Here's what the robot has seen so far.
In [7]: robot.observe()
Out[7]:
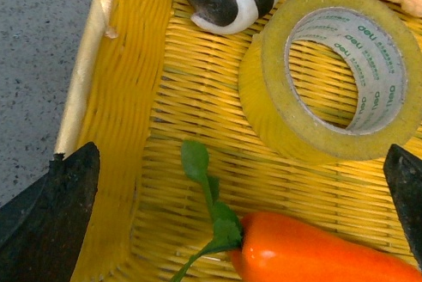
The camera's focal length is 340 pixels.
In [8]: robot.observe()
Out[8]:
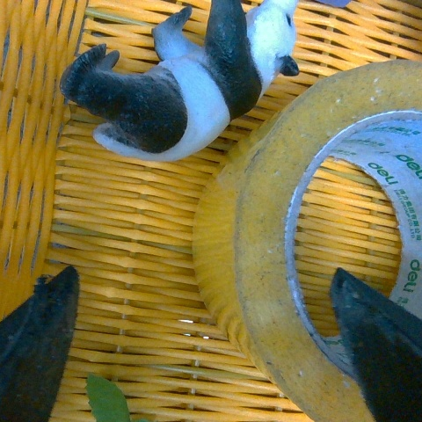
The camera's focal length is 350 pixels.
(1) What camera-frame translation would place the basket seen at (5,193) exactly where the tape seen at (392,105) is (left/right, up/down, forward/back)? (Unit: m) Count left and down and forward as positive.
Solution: [-0.116, -0.025, -0.012]
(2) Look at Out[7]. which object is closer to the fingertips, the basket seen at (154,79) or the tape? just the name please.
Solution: basket
